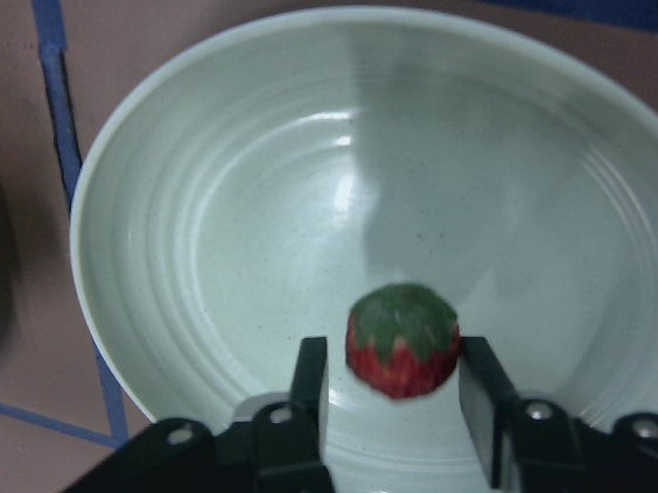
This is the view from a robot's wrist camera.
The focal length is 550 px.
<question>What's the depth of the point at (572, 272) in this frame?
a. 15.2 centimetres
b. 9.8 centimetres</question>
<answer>a</answer>
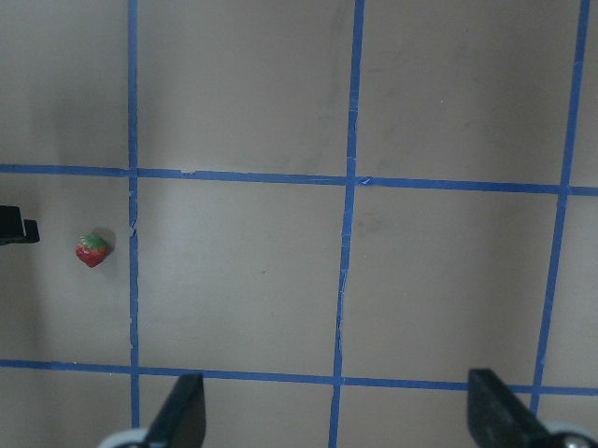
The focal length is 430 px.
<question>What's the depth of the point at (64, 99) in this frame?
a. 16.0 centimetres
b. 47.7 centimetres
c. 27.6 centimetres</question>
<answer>b</answer>
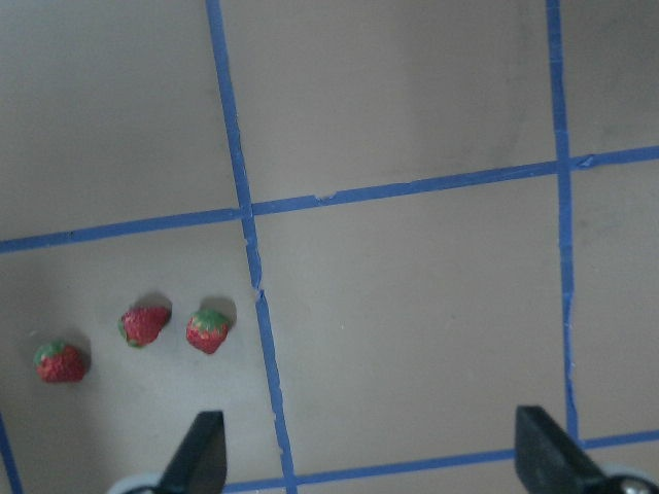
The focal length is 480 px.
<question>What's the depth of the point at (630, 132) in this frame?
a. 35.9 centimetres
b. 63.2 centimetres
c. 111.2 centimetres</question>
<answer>a</answer>
